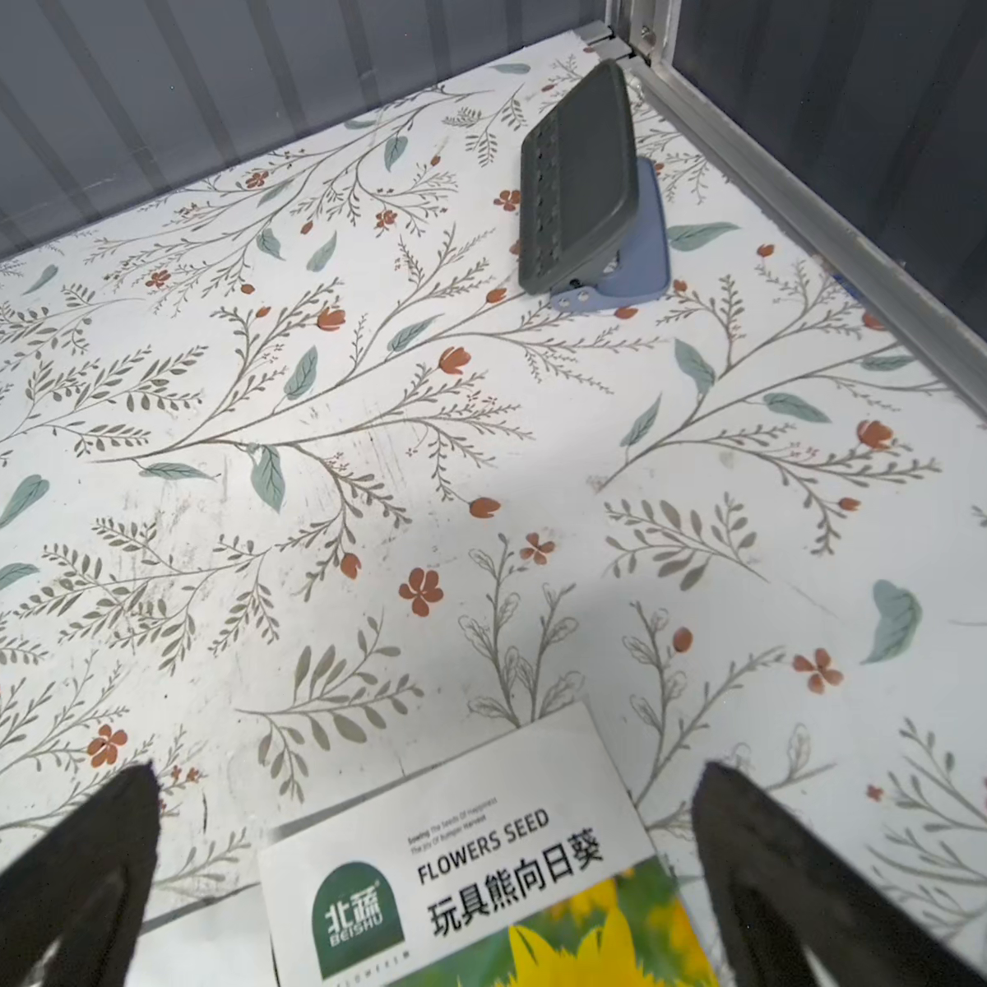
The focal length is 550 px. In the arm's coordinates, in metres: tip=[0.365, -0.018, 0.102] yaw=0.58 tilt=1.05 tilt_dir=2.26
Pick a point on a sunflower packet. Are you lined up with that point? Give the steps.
Sunflower packet: pixel (488, 875)
Where the gripper would land, going straight down: (488, 830)
Error right in the image ≈ 0.000 m
Error up in the image ≈ -0.011 m
Image right, in the arm's axes = (cos(yaw), sin(yaw)) = (cos(0.58), sin(0.58)) = (0.836, 0.548)
Image up, in the arm's axes = (-sin(yaw), cos(yaw)) = (-0.548, 0.836)
Move = error right × image right + error up × image up = 0.000 × (0.836, 0.548) + (-0.011) × (-0.548, 0.836) = (0.006, -0.009) m
New position = tip + move = (0.365, -0.018) + (0.006, -0.009) = (0.371, -0.027) m
Length of the move = √(0.006² + (-0.009)²) = 0.011 m
Lined up (within 0.02 m)? 0.011 < 0.02, so yes
